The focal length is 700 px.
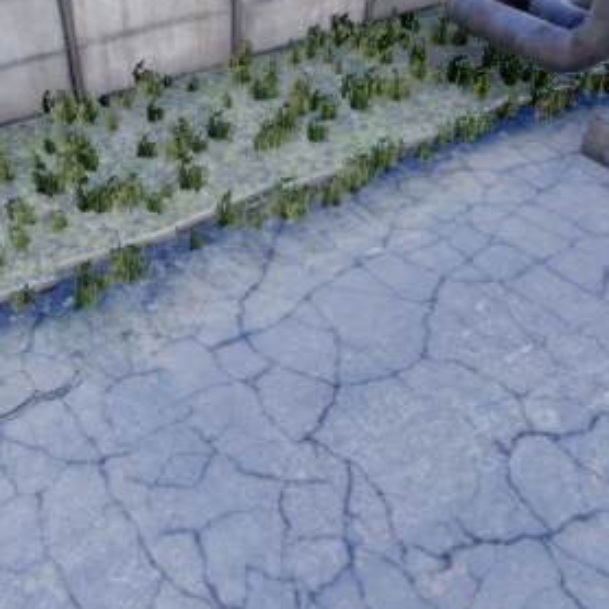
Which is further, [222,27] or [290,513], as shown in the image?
[222,27]

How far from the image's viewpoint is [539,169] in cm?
997

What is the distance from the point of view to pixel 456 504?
6.09 m

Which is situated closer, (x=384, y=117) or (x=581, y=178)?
(x=581, y=178)

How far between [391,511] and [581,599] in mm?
1491

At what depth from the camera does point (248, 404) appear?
21.9 feet

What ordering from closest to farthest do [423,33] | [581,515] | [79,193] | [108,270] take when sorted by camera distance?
[581,515] → [108,270] → [79,193] → [423,33]

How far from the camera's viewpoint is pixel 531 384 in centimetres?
712

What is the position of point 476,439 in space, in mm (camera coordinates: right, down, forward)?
(1508, 1200, 6590)

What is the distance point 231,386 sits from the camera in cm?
680

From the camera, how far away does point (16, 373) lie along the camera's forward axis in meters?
6.68

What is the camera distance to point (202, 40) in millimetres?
11339

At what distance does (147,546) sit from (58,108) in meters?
7.03

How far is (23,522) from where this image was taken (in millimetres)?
5599

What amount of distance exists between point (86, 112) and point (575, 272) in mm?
7008

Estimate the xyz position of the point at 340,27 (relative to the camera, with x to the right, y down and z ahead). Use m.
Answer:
(0.60, -5.06, 12.73)

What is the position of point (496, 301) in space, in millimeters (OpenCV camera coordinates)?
(2044, -57, 7959)

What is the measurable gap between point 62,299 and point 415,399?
3.89 m

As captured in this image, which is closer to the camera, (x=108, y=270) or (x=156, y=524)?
(x=156, y=524)

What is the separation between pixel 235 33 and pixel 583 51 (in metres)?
5.34

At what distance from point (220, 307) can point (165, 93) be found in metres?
5.11

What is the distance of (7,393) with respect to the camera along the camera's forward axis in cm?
645

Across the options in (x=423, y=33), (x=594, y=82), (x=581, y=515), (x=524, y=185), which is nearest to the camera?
(x=581, y=515)
